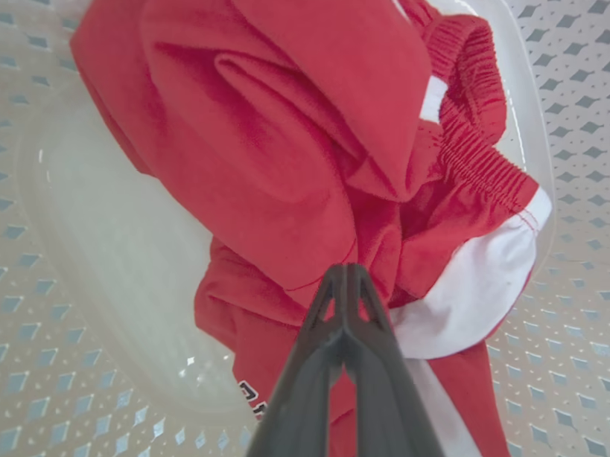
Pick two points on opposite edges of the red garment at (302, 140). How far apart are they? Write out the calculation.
True size ≈ 14.2 cm
Opposite edges: (176, 199), (493, 52)
Size in pixels = √((493 − 176)² + (199 − 52)²) = 349 px
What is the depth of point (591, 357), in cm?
14.5
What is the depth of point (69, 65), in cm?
12.9
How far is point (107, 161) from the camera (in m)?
0.143
